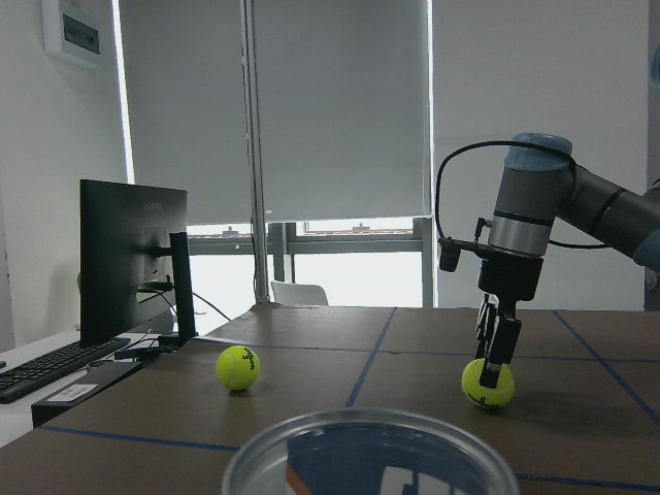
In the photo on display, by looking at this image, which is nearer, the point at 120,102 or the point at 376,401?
the point at 376,401

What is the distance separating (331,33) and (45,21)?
134.7 cm

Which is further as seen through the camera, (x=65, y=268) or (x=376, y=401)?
(x=65, y=268)

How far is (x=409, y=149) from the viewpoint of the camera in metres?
2.470

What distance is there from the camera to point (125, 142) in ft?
9.050

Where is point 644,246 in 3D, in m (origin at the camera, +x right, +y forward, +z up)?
(0.376, 0.572, 0.003)

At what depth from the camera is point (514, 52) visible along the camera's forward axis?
7.395 ft

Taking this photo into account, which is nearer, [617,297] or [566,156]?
[566,156]

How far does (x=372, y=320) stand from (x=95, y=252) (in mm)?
632

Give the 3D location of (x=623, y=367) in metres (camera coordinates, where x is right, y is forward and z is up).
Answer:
(0.489, 0.795, -0.197)

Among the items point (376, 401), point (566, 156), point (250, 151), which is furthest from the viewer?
point (250, 151)

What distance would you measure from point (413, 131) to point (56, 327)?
6.465 feet

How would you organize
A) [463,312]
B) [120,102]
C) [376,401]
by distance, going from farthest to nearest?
1. [120,102]
2. [463,312]
3. [376,401]

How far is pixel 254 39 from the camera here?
4.382 feet

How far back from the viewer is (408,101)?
2442 millimetres

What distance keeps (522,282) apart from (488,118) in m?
1.913

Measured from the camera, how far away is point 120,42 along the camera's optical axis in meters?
2.698

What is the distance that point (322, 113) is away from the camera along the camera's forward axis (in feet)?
8.345

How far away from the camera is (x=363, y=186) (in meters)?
2.545

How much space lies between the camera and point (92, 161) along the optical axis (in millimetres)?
2490

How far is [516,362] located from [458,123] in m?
1.738

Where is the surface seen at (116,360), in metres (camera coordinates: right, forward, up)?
(-0.509, 1.139, -0.264)

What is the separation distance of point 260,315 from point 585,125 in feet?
5.982
